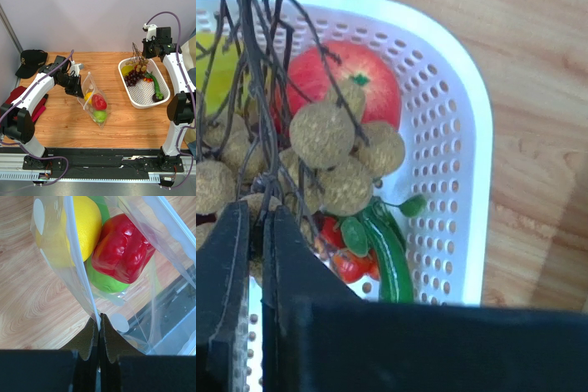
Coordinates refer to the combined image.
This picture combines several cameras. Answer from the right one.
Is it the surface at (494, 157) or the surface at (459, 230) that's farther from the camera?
the surface at (494, 157)
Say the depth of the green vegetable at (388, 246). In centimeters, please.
33.6 centimeters
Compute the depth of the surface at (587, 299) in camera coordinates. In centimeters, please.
40.5 centimeters
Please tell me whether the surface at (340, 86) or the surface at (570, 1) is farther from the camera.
the surface at (570, 1)
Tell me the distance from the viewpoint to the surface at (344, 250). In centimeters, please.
35.3 centimeters
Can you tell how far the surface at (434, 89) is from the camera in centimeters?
33.2 centimeters
